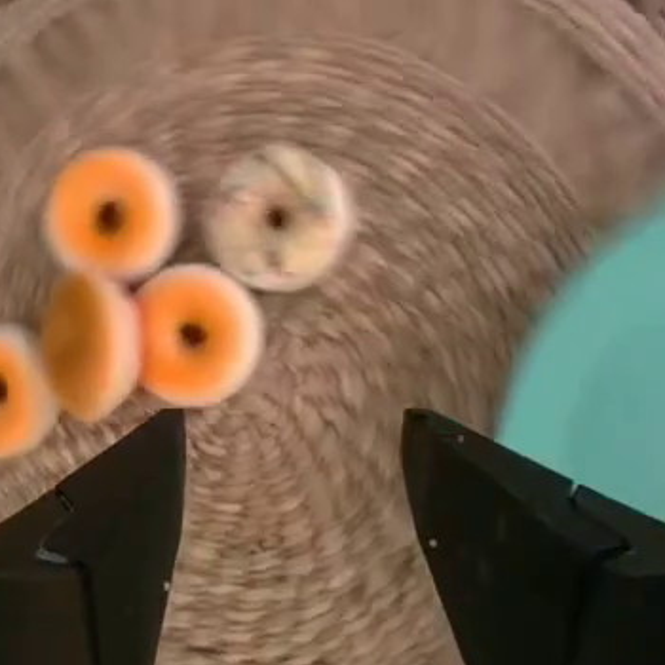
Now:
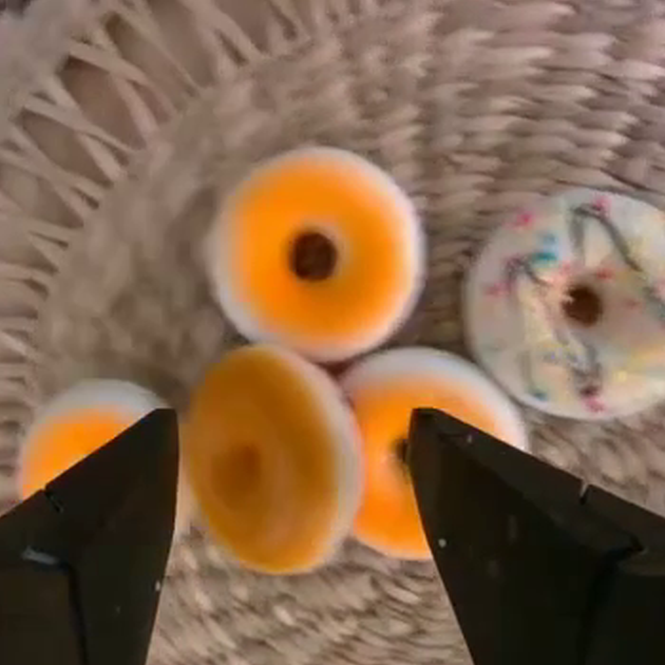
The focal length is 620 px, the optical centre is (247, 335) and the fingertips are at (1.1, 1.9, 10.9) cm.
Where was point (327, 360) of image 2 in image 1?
[126, 280]
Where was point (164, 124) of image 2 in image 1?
[19, 154]
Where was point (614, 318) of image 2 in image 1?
[292, 221]
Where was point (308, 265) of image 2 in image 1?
[109, 221]
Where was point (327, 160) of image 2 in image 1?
[109, 154]
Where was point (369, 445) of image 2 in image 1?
[154, 330]
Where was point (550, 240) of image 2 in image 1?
[241, 178]
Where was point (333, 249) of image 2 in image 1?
[121, 210]
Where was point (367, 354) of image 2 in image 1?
[151, 273]
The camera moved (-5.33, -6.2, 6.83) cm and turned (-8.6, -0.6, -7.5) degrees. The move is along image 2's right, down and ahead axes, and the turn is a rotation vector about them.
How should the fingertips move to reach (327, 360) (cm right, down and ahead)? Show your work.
Same point in image 1: (126, 280)
Lens distortion: small
With the camera's turn undone = (126, 280) rotated by (8.6, 0.6, 7.5) degrees = (144, 169)
Shift in y = 169 − 360 = -191 px
Pixels from centre = 169 − 335 = -166 px
Depth = (focal length × move down − pixels from centre × move ahead) ÷ shift = (620 × (-6.2) − (-166) × 6.83) ÷ (-191) = (-3844 − (-1133.78)) ÷ (-191) = -2710.22 ÷ (-191) = 14.2 cm
Right of the camera = (x − centre x) × depth ÷ focal length = (327 − 247) × 14.2 ÷ 620 = 1.8 cm
Down from the camera = (y − centre y) × depth ÷ focal length = (360 − 335) × 14.2 ÷ 620 = 0.6 cm
Offset = (right, down, depth) − fingertips = (1.8, 0.6, 14.2) − (1.1, 1.9, 10.9) = (0.7, -1.3, 3.3) cm
Is that point where the fingertips would close? no
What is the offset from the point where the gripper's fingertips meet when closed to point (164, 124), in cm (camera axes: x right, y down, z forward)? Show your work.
Same point in image 1: (19, 154)
Lens distortion: small
With the camera's turn undone = (19, 154) rotated by (8.6, 0.6, 7.5) degrees = (46, 18)
Shift in x = 46 − 164 = -118 px
Pixels from centre = 46 − 247 = -201 px
Depth = (focal length × move right − pixels from centre × move ahead) ÷ shift = (620 × (-5.33) − (-201) × 6.83) ÷ (-118) = (-3304.6 − (-1372.83)) ÷ (-118) = -1931.77 ÷ (-118) = 16.4 cm
Right of the camera = (x − centre x) × depth ÷ focal length = (164 − 247) × 16.4 ÷ 620 = -2.2 cm
Down from the camera = (y − centre y) × depth ÷ focal length = (124 − 335) × 16.4 ÷ 620 = -5.6 cm
Offset = (right, down, depth) − fingertips = (-2.2, -5.6, 16.4) − (1.1, 1.9, 10.9) = (-3.3, -7.5, 5.5) cm
Is that point where the fingertips would close? no
